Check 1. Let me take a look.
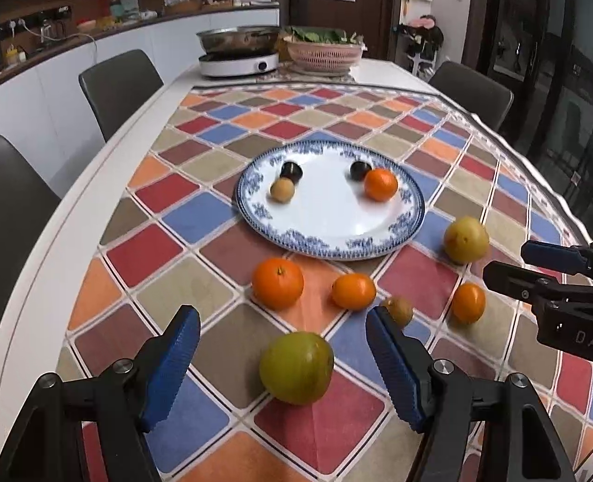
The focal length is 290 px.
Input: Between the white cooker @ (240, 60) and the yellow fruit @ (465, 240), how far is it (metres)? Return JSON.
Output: {"result_m": 0.715}
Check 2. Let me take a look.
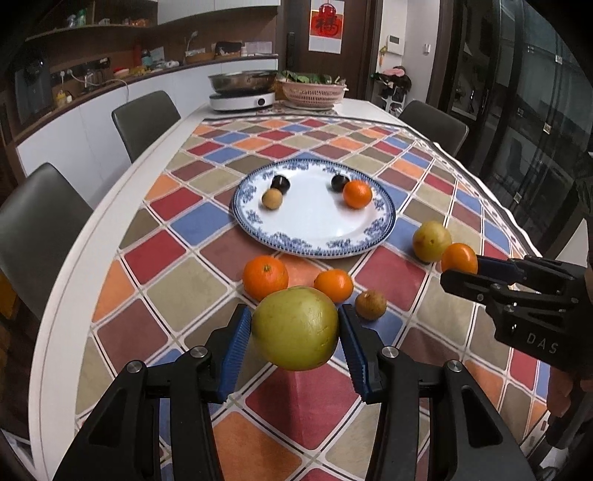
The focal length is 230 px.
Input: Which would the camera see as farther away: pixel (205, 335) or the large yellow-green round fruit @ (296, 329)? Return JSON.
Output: {"result": "pixel (205, 335)"}
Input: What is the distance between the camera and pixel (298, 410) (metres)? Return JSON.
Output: {"result_m": 0.140}
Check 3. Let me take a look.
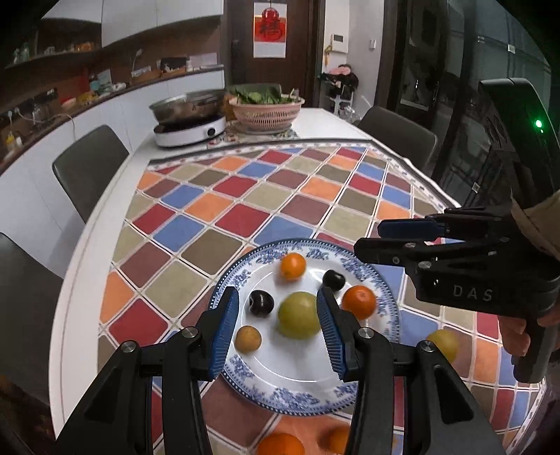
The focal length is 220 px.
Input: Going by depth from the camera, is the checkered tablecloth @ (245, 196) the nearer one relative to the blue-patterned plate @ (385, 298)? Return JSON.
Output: {"result": false}
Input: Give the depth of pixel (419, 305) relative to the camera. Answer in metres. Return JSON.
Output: {"result_m": 0.233}
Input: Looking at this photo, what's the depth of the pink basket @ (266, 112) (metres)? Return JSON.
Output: {"result_m": 0.540}
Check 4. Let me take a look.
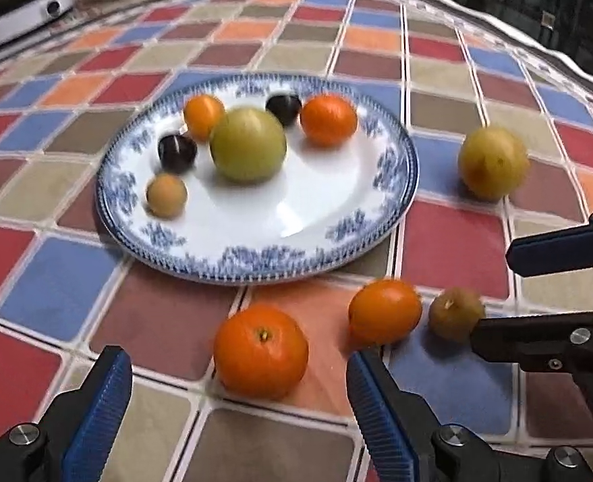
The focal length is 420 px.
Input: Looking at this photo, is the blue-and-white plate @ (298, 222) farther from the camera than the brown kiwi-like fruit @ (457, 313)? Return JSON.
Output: {"result": true}
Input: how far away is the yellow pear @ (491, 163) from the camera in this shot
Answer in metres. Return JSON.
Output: {"result_m": 0.231}
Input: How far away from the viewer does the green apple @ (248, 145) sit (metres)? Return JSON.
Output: {"result_m": 0.243}
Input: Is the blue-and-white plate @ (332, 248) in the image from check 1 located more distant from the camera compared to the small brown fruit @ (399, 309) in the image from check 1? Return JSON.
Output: {"result": true}
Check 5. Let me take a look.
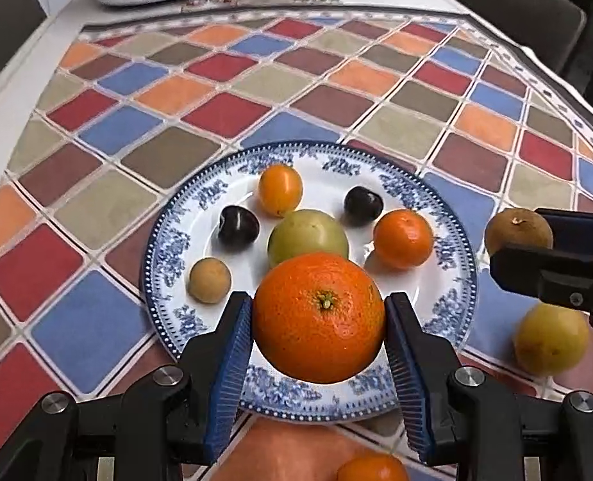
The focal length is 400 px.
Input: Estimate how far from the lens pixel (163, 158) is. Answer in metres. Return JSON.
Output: {"result_m": 0.321}
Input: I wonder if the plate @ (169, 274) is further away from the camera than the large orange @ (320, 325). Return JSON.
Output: {"result": true}
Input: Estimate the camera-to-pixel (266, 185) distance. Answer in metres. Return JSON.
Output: {"result_m": 0.267}
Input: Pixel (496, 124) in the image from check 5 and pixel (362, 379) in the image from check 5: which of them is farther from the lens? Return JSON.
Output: {"result": "pixel (496, 124) in the image from check 5"}
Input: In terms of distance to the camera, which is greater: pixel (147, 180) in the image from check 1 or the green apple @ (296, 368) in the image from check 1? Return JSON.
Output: {"result": "pixel (147, 180) in the image from check 1"}
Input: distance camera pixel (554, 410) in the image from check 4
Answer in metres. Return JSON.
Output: {"result_m": 0.168}
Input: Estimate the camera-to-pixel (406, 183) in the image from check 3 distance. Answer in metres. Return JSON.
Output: {"result_m": 0.453}
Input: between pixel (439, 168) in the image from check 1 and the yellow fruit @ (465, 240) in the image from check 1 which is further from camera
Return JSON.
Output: {"result": "pixel (439, 168) in the image from check 1"}
